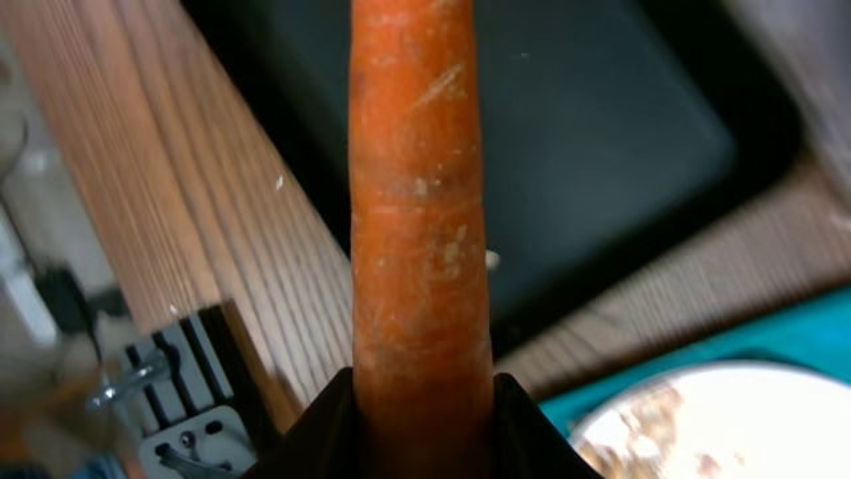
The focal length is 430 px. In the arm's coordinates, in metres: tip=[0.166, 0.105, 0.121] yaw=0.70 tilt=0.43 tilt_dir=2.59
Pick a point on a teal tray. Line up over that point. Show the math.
Teal tray: at (799, 338)
Where the gripper would land: (422, 393)
Error right in the picture ≈ 0.156 m
Error up in the picture ≈ -0.015 m (measured parallel to the ground, though from here the point appears above the landing spot)
Picture right, in the arm's axes = (cos(yaw), sin(yaw)) = (cos(0.70), sin(0.70)) = (0.765, 0.644)
Picture up, in the arm's axes = (-sin(yaw), cos(yaw)) = (-0.644, 0.765)
Move = error right * picture right + error up * picture up = 0.156 * (0.765, 0.644) + (-0.015) * (-0.644, 0.765) = (0.129, 0.089) m
New position = tip + move = (0.166, 0.105) + (0.129, 0.089) = (0.295, 0.194) m
Length of the move = sqrt(0.129^2 + 0.089^2) = 0.157 m
Lined up already (within 0.02 m)? 0.157 >= 0.02, so no
